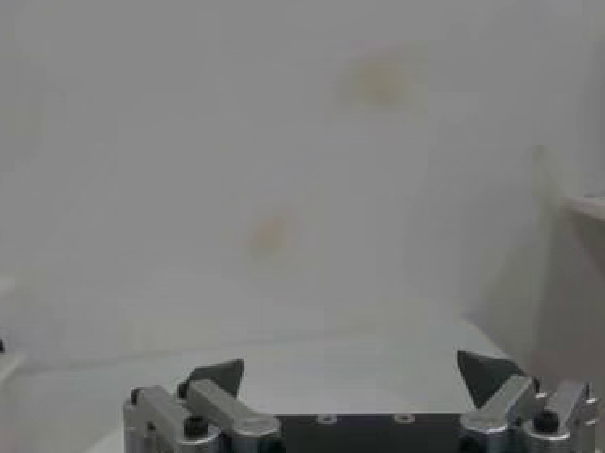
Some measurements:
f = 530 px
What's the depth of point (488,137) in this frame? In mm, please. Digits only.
679
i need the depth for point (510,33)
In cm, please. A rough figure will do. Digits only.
66
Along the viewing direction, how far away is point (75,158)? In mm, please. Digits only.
652
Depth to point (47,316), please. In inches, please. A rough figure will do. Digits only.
27
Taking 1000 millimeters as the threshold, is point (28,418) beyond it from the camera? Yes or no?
No
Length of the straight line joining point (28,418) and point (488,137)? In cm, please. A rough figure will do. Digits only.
63
